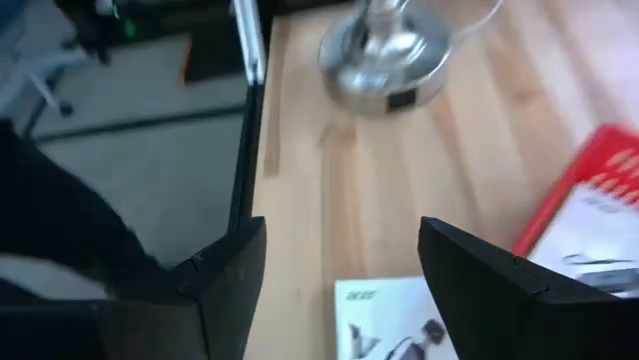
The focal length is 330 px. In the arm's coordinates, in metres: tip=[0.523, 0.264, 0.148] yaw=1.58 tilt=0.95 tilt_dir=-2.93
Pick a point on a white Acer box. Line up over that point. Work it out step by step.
White Acer box: pixel (391, 329)
Spot straight below the gripper: (385, 309)
Error right in the picture ≈ 0.003 m
Error up in the picture ≈ -0.013 m
Picture right, in the arm's axes = (cos(yaw), sin(yaw)) = (cos(1.58), sin(1.58)) = (-0.009, 1.000)
Picture up, in the arm's axes = (-sin(yaw), cos(yaw)) = (-1.000, -0.009)
Move = error right × picture right + error up × picture up = 0.003 × (-0.009, 1.000) + (-0.013) × (-1.000, -0.009) = (0.013, 0.003) m
New position = tip + move = (0.523, 0.264) + (0.013, 0.003) = (0.536, 0.267) m
Distance to move = √(0.013² + 0.003²) = 0.013 m
Lined up already (within 0.02 m)? 0.013 < 0.02, so yes
